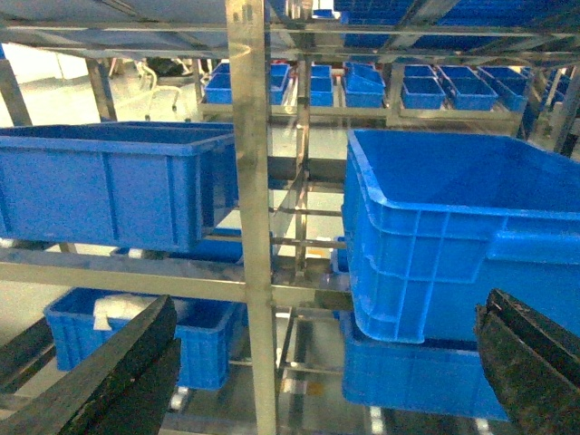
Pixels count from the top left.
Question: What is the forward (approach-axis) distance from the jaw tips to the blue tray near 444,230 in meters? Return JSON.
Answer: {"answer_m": 0.209}

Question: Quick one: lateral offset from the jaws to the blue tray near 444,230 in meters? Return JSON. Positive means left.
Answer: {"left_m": -0.123}

